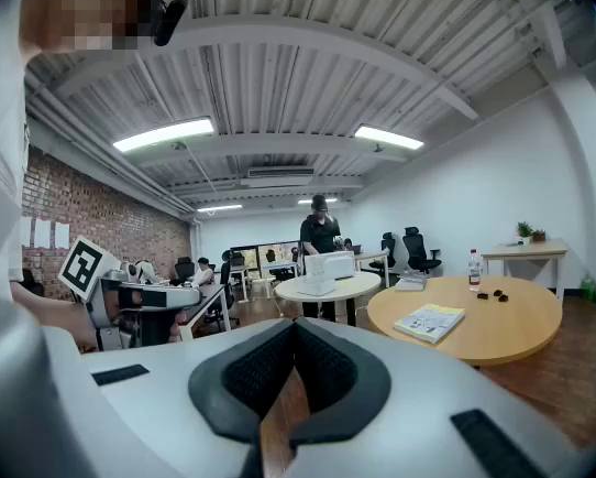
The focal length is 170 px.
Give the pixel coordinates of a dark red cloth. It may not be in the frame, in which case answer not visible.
not visible
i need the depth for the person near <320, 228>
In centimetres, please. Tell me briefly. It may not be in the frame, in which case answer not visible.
From where the picture was taken, the person near <320, 228> is about 178 cm away.
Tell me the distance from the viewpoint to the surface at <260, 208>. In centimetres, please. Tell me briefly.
The estimated depth of the surface at <260, 208> from the camera is 503 cm.
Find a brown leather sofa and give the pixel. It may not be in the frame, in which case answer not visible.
not visible
